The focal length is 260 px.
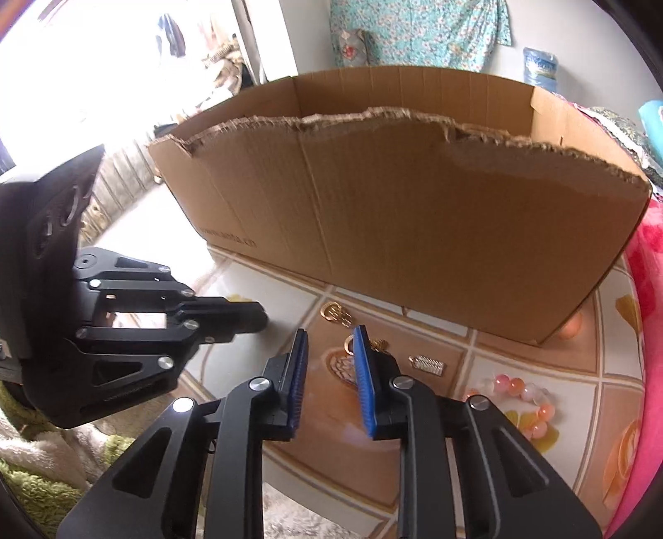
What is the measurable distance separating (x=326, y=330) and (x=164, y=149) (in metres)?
0.17

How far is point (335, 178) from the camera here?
0.10 m

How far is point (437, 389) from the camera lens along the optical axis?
0.11 m

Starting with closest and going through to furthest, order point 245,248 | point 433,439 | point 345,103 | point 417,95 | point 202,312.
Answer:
point 433,439 → point 202,312 → point 245,248 → point 417,95 → point 345,103

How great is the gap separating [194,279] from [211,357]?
83 millimetres

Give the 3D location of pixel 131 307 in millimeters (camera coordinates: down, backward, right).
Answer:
(21, -121, -121)

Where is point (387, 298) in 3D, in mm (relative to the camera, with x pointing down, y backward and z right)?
(15, -150, 36)

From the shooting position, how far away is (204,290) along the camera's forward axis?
0.19 m

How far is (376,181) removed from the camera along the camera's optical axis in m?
0.09

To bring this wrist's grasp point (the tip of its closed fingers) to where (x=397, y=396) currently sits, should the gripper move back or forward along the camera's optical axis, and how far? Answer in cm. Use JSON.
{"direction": "back", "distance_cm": 5.5}

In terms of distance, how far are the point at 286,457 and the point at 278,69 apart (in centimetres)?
197.8

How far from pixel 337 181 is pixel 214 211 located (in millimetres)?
114

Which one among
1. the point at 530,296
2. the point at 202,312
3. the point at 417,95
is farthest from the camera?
the point at 417,95

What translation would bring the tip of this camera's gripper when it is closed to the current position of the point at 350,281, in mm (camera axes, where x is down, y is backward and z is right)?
(-32, -26, 13)

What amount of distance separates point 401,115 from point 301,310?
0.13 metres

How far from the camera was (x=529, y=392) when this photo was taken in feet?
0.30

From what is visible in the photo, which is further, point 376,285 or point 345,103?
point 345,103

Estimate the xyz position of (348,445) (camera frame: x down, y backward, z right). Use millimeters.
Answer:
(85, -104, 10)

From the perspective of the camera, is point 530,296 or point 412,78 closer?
point 530,296

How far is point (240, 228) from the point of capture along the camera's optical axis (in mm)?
171

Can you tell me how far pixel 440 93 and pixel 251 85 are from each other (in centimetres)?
201.0

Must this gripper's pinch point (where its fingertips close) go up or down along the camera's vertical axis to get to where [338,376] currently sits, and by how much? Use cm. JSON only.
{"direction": "down", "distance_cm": 1.9}

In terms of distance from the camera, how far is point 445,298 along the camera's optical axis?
0.400ft

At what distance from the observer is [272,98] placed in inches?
9.80

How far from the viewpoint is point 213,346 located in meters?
0.15

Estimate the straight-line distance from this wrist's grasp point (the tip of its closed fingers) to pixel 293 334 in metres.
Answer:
0.03

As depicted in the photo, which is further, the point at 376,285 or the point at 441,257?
the point at 376,285
